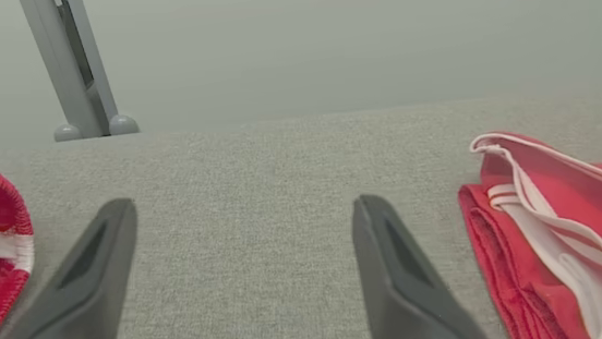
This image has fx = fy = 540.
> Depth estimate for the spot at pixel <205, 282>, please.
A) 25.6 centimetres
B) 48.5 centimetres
A) 25.6 centimetres
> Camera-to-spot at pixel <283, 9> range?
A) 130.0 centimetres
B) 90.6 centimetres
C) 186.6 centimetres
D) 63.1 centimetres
D) 63.1 centimetres
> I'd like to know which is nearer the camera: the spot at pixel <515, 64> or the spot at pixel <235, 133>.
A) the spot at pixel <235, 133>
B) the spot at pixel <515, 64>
A) the spot at pixel <235, 133>
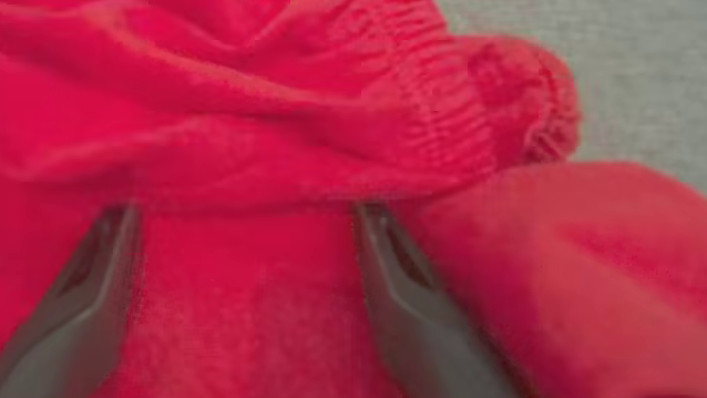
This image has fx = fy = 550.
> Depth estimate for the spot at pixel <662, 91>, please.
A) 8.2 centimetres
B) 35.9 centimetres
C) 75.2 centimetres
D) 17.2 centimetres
D) 17.2 centimetres
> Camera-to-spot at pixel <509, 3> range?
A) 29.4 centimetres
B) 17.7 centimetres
B) 17.7 centimetres
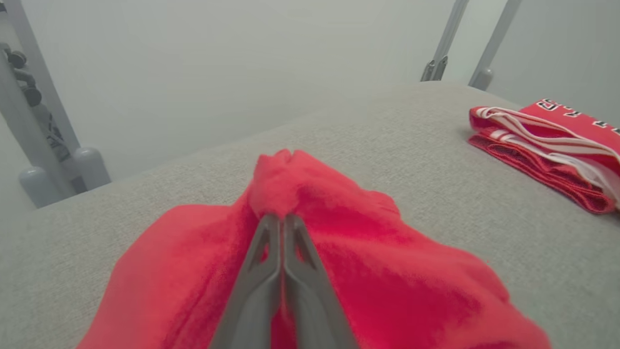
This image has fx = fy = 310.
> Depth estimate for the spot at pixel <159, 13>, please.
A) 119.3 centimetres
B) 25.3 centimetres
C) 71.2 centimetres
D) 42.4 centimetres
D) 42.4 centimetres
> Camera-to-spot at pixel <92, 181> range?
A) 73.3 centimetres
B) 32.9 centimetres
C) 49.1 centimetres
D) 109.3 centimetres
C) 49.1 centimetres
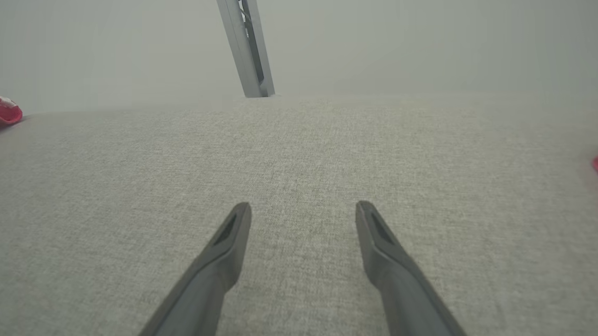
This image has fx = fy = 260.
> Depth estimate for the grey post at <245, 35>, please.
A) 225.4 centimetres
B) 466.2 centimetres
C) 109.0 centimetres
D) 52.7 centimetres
D) 52.7 centimetres
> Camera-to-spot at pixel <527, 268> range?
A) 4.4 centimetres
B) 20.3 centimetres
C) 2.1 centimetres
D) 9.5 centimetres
D) 9.5 centimetres
